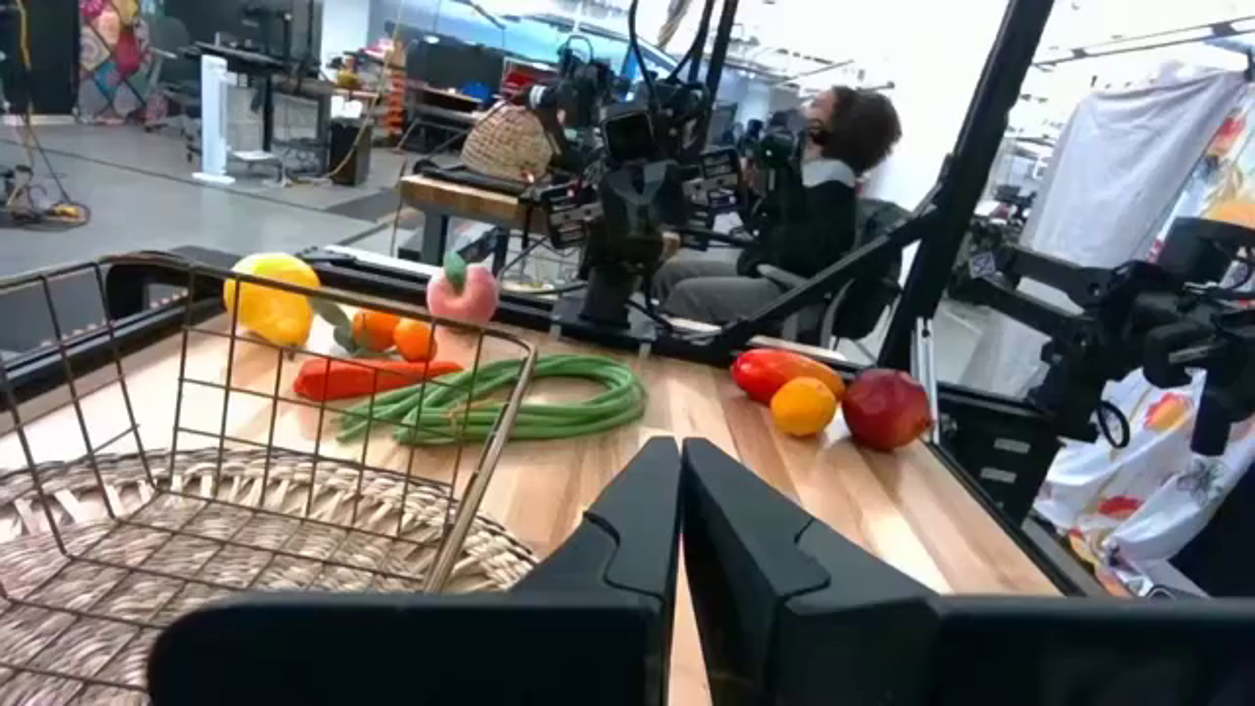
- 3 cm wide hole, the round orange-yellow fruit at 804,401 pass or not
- No.
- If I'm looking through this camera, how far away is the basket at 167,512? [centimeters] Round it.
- I'd estimate 34 cm.
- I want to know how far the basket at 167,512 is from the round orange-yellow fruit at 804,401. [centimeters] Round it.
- Estimated: 50 cm.
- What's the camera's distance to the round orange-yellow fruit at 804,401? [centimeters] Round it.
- The camera is 61 cm from the round orange-yellow fruit at 804,401.
